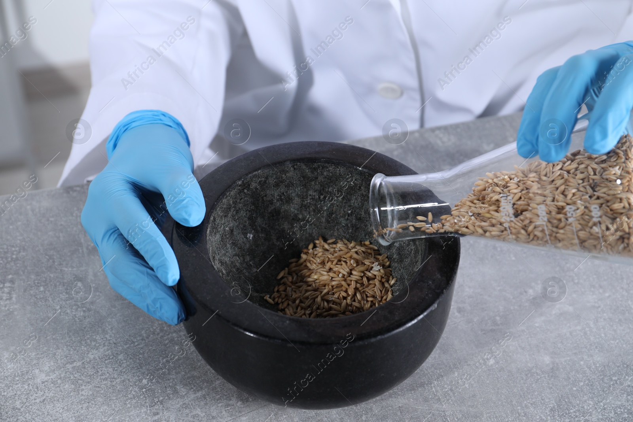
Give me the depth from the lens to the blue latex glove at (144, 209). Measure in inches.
~19.1in

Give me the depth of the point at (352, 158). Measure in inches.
~19.6in

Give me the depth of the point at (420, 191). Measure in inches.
~18.6in

